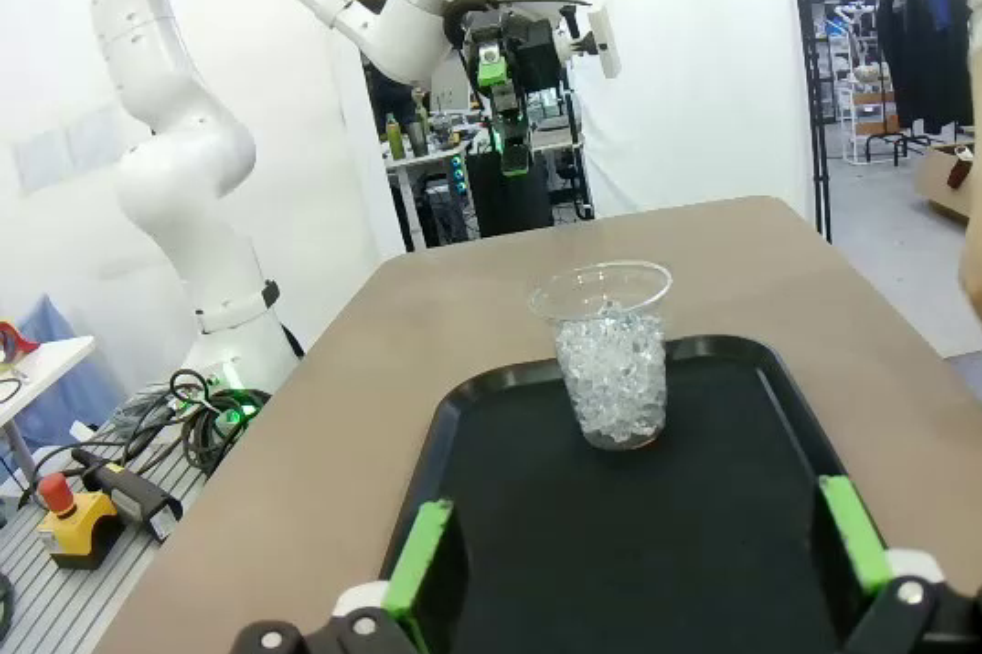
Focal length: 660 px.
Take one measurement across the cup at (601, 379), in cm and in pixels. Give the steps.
Actual span: about 12.7 cm
Endpoints: (601, 263), (601, 448)
Span in pixels = 448 - 263 = 185 px
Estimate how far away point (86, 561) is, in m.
0.528
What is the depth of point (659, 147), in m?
2.533
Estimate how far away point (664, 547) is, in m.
0.341
